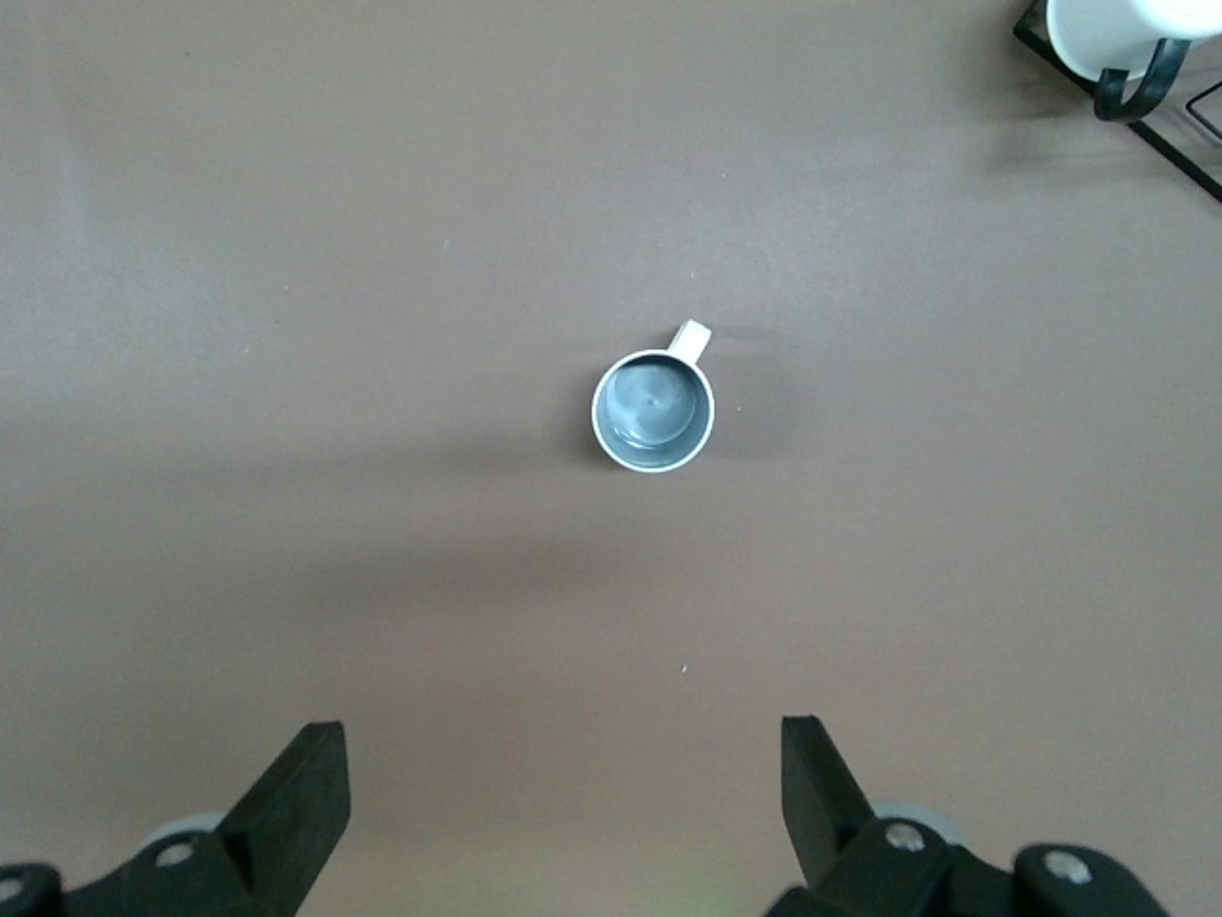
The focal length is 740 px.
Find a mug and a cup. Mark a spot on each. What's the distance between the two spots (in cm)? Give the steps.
Mug: pixel (1114, 42), depth ≈ 43.4 cm
Cup: pixel (652, 411), depth ≈ 57.5 cm
Offset in the image plane ≈ 33.9 cm
Depth offset = 57.5 − 43.4 = 14.1 cm
Total distance = √(offset in the image plane² + depth offset²) = √(33.9² + 14.1²) = 36.7 cm
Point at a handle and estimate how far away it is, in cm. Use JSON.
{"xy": [694, 335], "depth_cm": 56.7}
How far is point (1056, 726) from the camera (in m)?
0.62
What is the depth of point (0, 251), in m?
0.60
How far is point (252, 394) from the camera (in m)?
0.61
